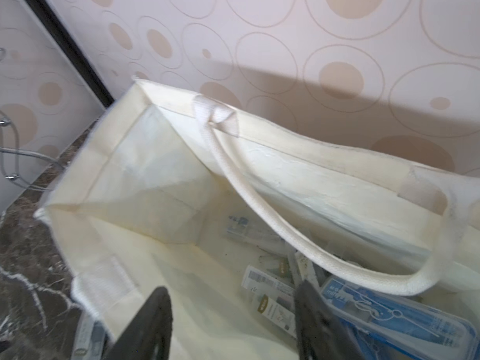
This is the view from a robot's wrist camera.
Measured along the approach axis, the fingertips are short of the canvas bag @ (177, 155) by 0.234 m.
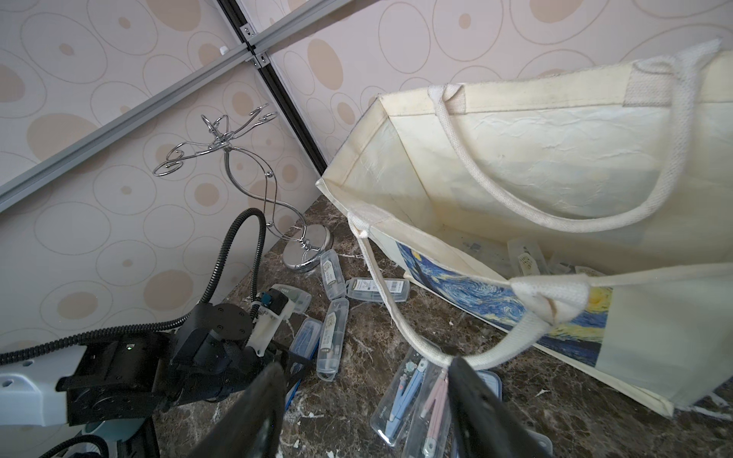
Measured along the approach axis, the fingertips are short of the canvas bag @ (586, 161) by 0.188 m.
